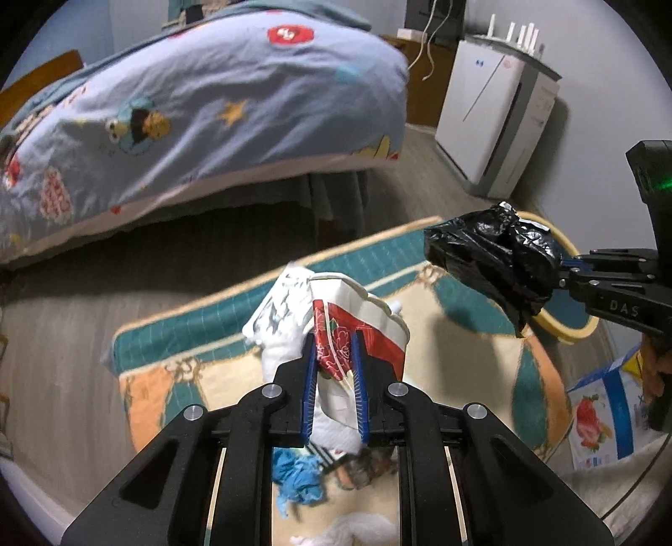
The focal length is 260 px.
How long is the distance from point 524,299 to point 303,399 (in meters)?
0.145

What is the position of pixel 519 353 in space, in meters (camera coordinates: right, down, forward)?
(0.237, 0.098, 0.264)

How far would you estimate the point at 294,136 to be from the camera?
33.5 centimetres

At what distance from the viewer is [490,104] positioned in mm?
593

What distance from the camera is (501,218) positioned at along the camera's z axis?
0.146 m

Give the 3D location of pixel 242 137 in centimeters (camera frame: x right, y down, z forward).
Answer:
(-14.3, -21.3, 33.5)

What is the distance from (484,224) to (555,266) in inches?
2.18

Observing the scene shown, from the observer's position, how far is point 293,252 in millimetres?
629

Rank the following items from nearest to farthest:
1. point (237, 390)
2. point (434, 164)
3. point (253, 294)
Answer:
point (237, 390) < point (253, 294) < point (434, 164)

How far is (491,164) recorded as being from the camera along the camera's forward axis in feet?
2.382

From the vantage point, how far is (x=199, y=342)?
251 mm

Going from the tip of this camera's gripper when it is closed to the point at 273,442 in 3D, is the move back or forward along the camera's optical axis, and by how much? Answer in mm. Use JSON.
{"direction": "back", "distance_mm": 68}

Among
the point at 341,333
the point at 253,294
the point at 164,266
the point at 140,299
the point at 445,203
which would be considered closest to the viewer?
the point at 341,333

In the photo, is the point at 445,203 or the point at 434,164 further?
the point at 434,164

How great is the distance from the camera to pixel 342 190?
19.40 inches

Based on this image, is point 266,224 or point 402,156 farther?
point 402,156

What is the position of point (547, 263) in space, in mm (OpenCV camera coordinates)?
(126, -8, 116)

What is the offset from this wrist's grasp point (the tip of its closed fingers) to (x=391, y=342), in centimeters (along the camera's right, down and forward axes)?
(3.4, 0.5, 2.2)

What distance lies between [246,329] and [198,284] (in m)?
0.375

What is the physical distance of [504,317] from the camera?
29.3 cm

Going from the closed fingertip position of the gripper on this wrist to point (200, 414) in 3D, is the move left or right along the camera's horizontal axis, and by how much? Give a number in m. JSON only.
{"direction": "left", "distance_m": 0.040}

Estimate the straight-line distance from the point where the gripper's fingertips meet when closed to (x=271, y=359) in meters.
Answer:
0.101

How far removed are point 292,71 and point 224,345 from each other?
37.7 centimetres

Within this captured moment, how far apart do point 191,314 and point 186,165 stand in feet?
0.861

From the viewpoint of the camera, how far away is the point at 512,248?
5.28 inches

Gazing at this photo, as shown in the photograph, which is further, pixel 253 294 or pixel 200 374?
pixel 253 294

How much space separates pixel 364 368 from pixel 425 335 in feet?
0.697
